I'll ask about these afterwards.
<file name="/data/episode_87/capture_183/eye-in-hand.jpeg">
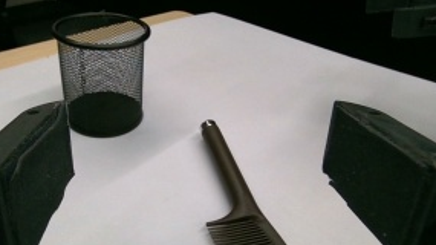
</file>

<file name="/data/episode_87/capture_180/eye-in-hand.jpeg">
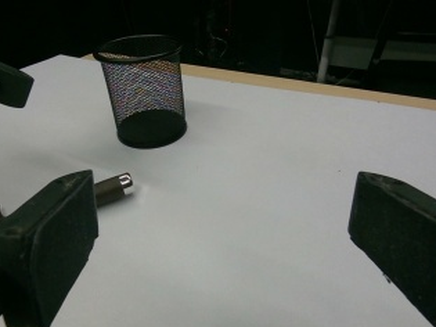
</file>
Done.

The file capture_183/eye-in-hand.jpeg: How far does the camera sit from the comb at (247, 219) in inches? 9.8
